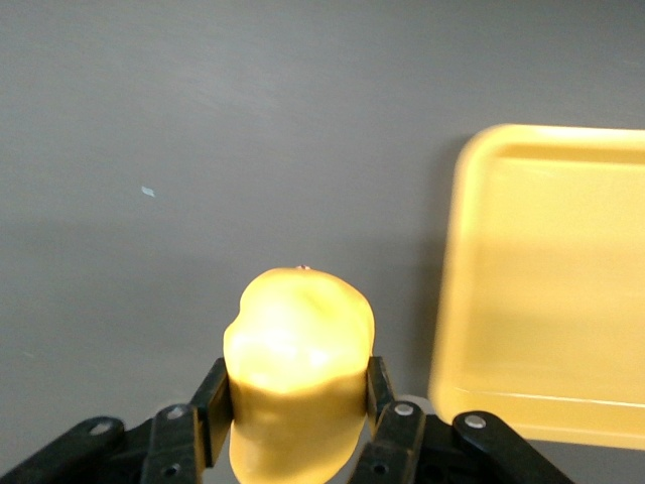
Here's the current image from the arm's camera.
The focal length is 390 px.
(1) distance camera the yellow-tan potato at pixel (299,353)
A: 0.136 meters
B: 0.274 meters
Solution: A
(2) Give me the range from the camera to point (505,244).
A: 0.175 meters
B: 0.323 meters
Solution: B
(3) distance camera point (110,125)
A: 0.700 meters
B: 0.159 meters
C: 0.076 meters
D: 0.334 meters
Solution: D
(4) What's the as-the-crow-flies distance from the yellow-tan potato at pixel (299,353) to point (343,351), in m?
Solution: 0.016 meters
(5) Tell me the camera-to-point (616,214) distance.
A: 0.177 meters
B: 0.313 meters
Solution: B
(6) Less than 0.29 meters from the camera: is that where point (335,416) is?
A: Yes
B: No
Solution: A
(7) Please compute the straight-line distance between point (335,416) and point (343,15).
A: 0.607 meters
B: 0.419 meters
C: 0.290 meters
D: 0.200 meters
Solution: C
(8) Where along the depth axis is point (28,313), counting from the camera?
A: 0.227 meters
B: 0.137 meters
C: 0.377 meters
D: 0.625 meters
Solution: C
